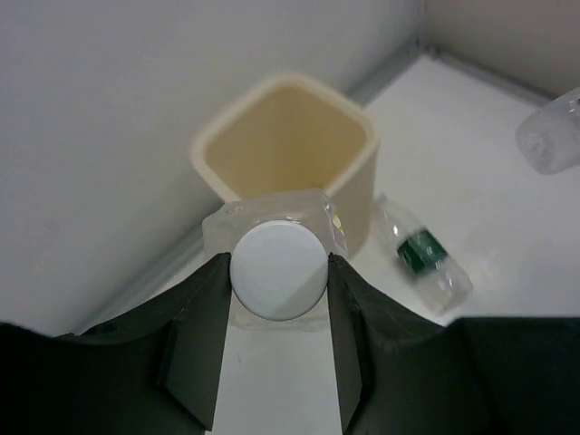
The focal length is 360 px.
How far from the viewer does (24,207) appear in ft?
1.664

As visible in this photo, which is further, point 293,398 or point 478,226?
point 478,226

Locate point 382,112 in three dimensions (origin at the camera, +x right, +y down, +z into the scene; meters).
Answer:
(0.199, -0.233, 0.788)

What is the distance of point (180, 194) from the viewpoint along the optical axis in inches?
27.20

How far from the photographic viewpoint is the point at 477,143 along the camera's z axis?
700 mm

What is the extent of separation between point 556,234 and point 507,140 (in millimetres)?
206

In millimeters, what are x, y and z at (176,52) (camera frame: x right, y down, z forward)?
(-175, -247, 525)

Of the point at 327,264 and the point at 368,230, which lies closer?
the point at 327,264

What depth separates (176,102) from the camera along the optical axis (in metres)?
0.573

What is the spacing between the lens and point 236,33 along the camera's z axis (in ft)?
1.880

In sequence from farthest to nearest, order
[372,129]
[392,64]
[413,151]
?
[392,64]
[413,151]
[372,129]

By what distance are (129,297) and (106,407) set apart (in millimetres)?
724

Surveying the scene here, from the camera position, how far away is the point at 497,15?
2.452ft

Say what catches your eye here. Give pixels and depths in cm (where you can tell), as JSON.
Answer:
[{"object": "wide clear bottle", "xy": [273, 211]}, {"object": "bin", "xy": [358, 194], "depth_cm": 44.9}]

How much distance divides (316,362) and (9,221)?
0.505m

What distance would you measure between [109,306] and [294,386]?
1.343 ft

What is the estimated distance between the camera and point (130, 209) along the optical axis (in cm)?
63.4

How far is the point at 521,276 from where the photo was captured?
0.567 metres
